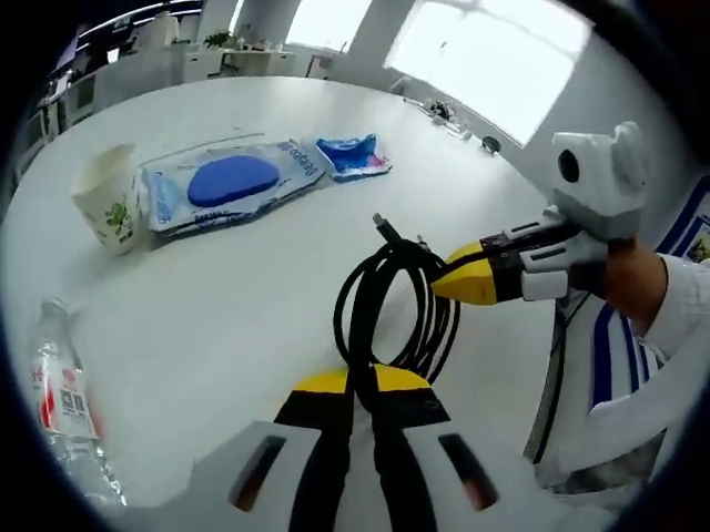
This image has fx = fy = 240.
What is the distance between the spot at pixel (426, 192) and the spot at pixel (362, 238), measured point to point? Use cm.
19.4 centimeters
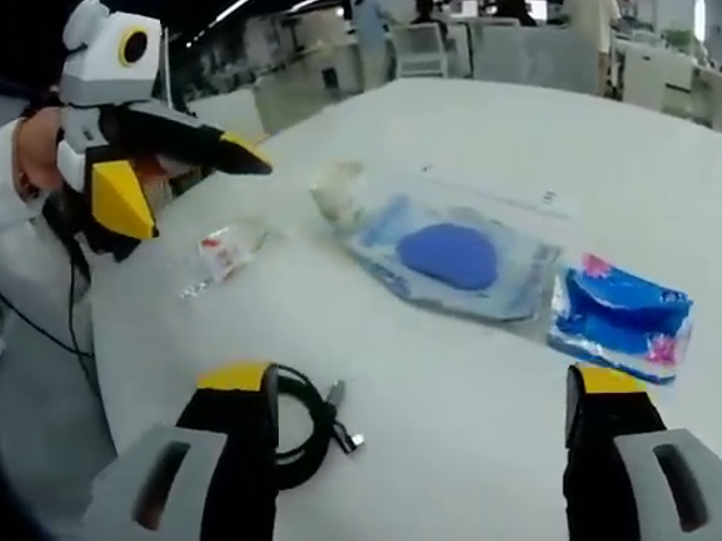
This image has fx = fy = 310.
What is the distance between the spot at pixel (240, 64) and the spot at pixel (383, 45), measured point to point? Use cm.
300.8 centimeters
